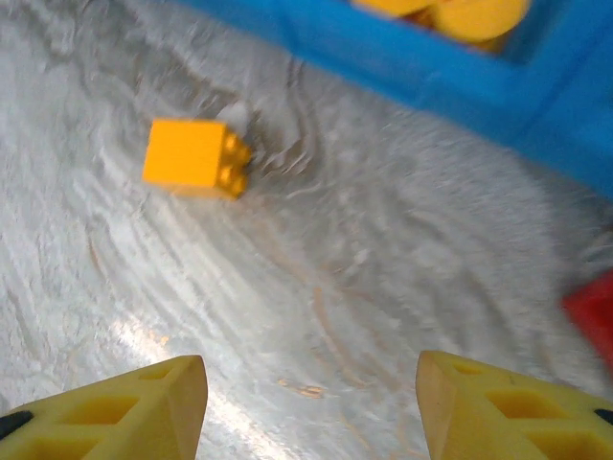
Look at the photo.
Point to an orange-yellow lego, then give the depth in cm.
197,156, 18 cm

